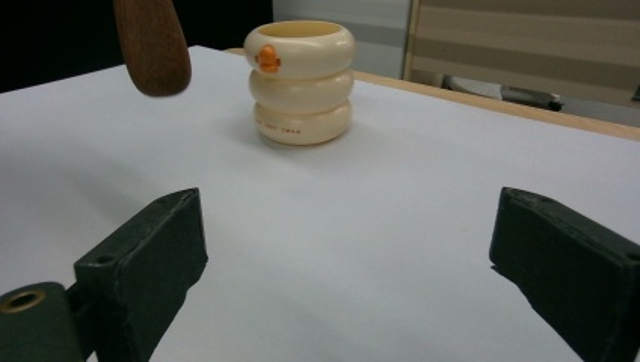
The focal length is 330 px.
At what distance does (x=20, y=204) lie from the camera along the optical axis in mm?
256

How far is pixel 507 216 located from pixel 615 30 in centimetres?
138.3

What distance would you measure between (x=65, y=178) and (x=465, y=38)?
4.629 ft

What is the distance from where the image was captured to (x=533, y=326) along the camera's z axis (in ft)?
0.560

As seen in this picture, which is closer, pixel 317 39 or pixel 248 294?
pixel 248 294

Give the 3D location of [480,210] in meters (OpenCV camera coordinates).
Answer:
(0.122, 0.022, 0.246)

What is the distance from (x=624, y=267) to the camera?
0.061 meters

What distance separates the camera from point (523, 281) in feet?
0.281

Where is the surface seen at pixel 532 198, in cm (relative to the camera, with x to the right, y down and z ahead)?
(5.6, 0.4, 8.6)

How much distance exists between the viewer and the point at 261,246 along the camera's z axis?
0.717 feet

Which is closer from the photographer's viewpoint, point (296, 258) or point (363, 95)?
point (296, 258)

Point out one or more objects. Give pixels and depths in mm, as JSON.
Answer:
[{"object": "cream ribbed cup", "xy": [302, 80], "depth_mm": 288}]

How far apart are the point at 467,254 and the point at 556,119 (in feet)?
1.009

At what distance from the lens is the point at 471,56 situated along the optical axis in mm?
1316

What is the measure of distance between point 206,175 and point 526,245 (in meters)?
0.255

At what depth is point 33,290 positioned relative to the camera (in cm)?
5.9

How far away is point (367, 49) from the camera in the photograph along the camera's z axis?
1.516 meters

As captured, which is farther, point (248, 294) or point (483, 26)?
point (483, 26)
